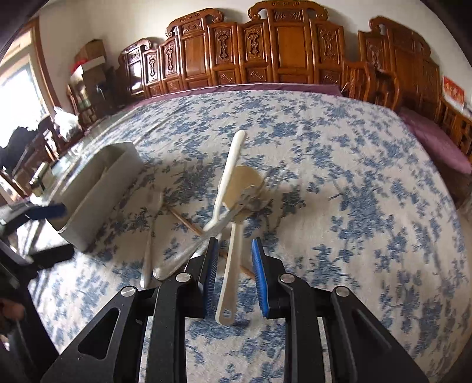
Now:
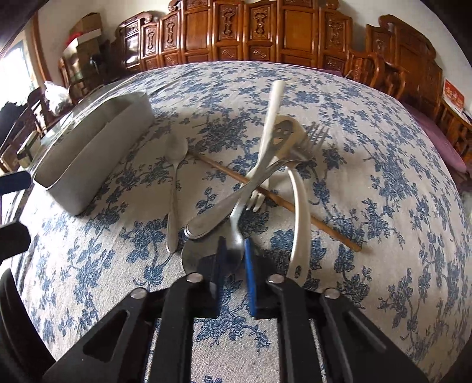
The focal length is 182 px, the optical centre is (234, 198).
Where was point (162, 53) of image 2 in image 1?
[164, 79]
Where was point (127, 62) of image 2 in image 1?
[133, 89]
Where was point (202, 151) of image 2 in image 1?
[174, 202]
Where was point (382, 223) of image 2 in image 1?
[333, 270]
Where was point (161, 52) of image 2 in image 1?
[163, 79]
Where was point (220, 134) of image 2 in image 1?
[191, 184]
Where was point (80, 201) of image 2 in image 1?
[84, 242]
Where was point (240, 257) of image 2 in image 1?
hidden
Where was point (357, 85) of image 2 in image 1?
[346, 102]
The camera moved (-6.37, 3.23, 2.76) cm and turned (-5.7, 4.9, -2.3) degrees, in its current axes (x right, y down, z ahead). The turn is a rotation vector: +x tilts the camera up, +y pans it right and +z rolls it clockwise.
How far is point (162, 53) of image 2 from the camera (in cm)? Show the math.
Same point in image 1: (164, 79)
Lens distortion: too large to triangulate
Depth by eye ≈ 103.7 cm
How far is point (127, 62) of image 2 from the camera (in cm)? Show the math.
Same point in image 1: (133, 89)
Lens distortion: too large to triangulate
Depth by eye ≈ 114.2 cm
